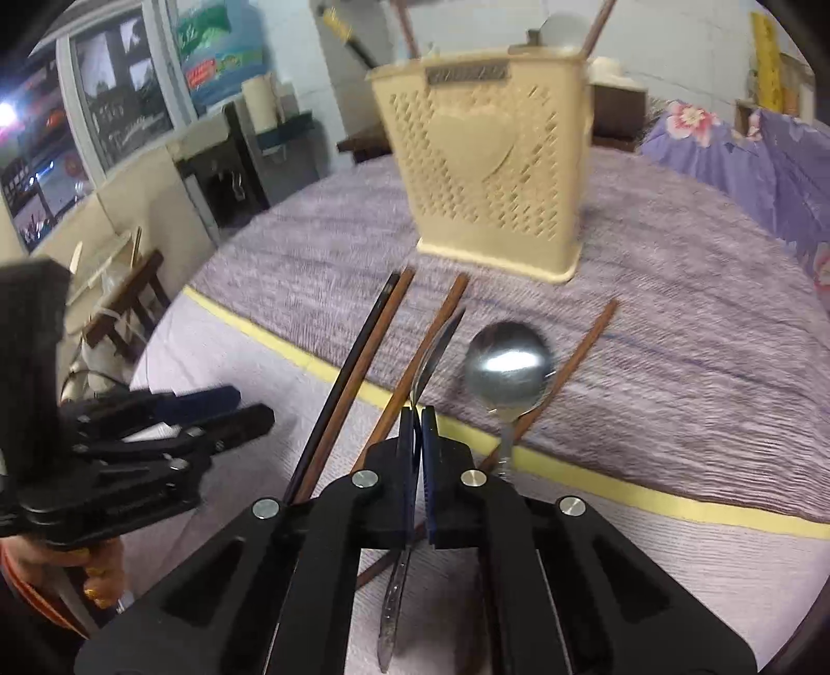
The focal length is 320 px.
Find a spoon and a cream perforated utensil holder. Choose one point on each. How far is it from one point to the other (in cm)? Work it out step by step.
Spoon: pixel (508, 362), depth ≈ 14.4 cm
Cream perforated utensil holder: pixel (488, 132), depth ≈ 15.6 cm
Gap in the image plane ≈ 13.0 cm
Depth gap = 15.6 - 14.4 = 1.2 cm
Total distance = √(gap in the image plane² + depth gap²) = √(13.0² + 1.2²) = 13.1 cm
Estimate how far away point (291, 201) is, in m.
0.450
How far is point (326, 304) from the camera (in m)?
0.243
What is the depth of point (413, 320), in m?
0.211
